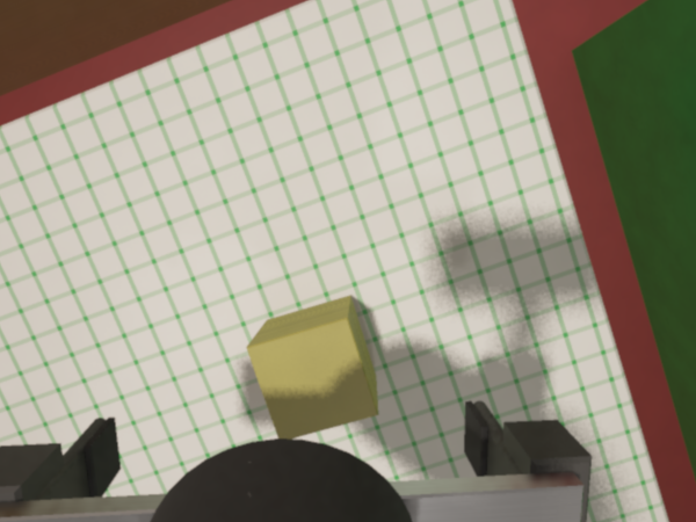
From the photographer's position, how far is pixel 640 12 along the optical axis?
658 mm

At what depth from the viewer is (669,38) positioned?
62.2 cm

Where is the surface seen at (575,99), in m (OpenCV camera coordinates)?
(0.410, -0.291, 0.885)

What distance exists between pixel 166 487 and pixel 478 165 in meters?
0.236

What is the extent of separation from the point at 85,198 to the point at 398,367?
0.178 metres

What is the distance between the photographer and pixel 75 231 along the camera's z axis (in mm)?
248

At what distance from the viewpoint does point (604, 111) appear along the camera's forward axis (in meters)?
0.834

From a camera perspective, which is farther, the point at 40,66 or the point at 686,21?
the point at 40,66

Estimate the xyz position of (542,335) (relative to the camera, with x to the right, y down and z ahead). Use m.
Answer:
(0.098, 0.038, 0.248)

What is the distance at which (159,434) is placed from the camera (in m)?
0.263

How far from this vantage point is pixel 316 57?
0.232m

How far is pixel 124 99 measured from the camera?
0.238m

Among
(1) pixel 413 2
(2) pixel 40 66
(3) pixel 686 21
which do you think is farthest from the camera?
(2) pixel 40 66

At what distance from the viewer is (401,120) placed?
0.771 ft

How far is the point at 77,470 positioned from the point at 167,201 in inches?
5.67

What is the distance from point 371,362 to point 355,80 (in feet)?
0.454

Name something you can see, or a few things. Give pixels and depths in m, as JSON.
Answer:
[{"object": "block", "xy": [314, 369], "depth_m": 0.208}]
